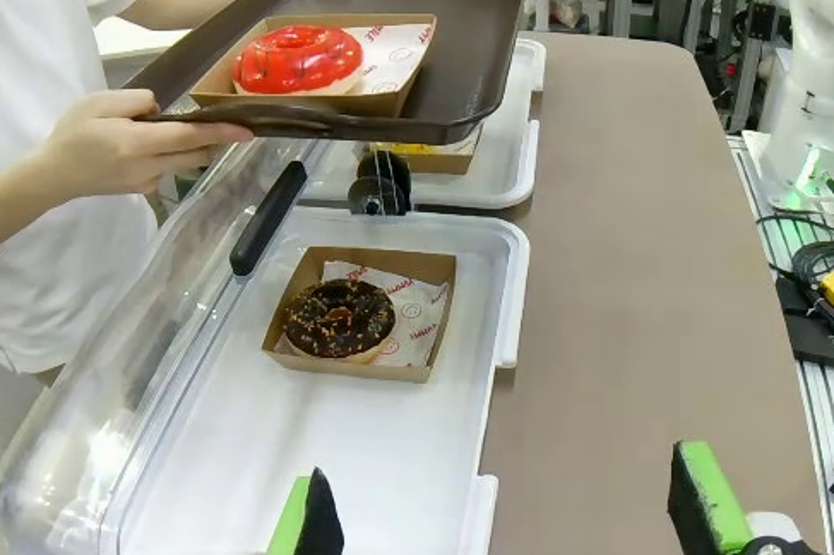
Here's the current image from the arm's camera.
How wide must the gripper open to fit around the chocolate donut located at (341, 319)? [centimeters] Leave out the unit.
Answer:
9.3
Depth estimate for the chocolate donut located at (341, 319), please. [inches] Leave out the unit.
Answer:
20.1
